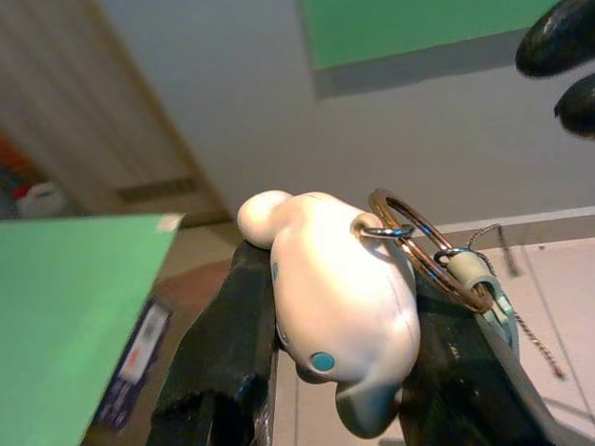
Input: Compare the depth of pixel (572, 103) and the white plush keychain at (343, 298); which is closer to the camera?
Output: The white plush keychain at (343, 298) is in front.
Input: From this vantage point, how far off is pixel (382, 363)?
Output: Roughly 6.1 cm.
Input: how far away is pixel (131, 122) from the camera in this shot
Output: Depth: 89.6 cm.
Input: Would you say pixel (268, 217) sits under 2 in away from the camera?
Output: no
